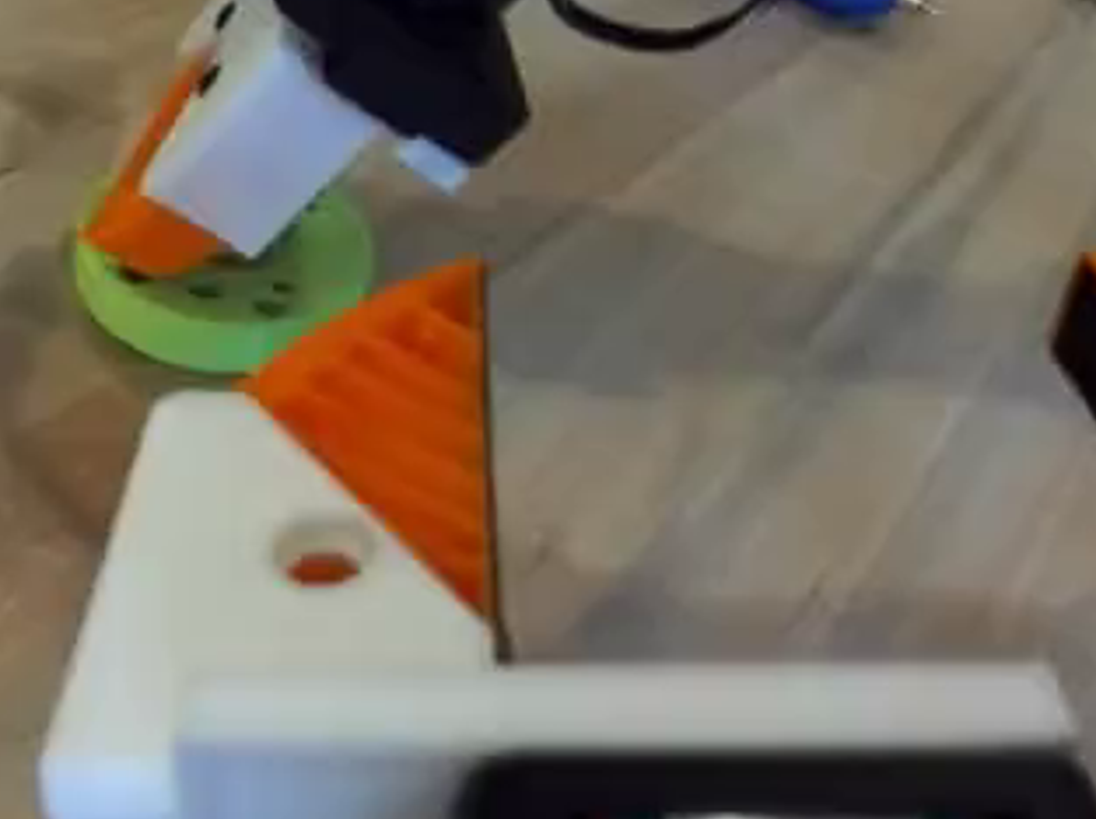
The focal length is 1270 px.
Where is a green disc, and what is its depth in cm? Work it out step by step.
Position in the image: (211, 316)
Edge pixels: (96, 318), (372, 267)
Apparent size = √((372 − 96)² + (318 − 267)²) = 281 px
Actual size ≈ 8.1 cm
Distance from the camera = focal length × actual size ÷ apparent size = 1270 × 8.1 ÷ 281 = 36.6 cm
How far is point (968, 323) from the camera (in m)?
0.474
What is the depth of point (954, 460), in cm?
41.3
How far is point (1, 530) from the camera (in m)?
0.310
